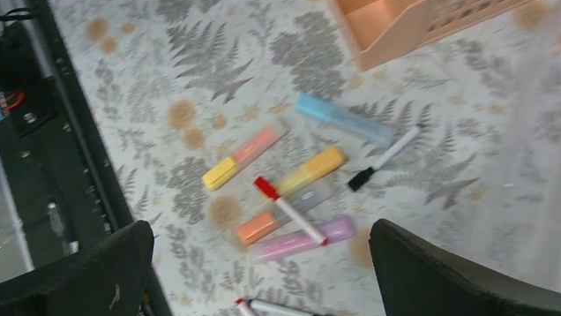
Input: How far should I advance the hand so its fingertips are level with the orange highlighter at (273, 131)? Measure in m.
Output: The fingertips would draw level with the orange highlighter at (273, 131) after a forward move of 0.257 m.
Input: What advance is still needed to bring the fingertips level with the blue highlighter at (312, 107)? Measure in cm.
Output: Depth-wise, along the approach, the blue highlighter at (312, 107) lies in front of the fingers by 26.7 cm.
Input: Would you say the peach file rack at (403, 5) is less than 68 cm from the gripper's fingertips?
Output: Yep.
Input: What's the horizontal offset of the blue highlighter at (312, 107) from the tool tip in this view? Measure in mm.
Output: The left-right offset of the blue highlighter at (312, 107) with respect to the end effector is 58 mm right.
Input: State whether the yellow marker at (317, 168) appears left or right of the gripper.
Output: Relative to the gripper, the yellow marker at (317, 168) is on the right.
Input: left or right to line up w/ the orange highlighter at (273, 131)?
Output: From the hand's current position, the orange highlighter at (273, 131) is to the right.
